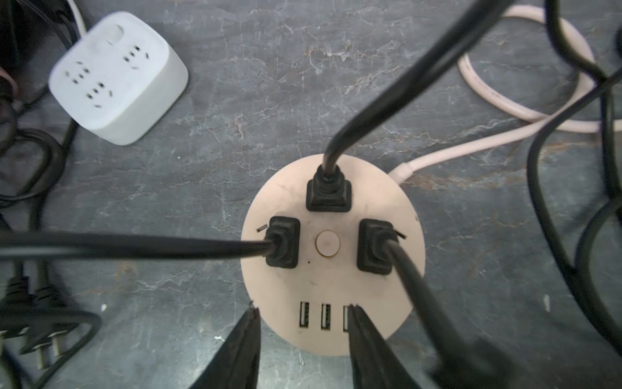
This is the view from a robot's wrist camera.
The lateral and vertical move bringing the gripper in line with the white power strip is 0.158 m to the left and 0.088 m up.
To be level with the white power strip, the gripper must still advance 0.140 m.
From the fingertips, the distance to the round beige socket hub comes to 0.030 m.
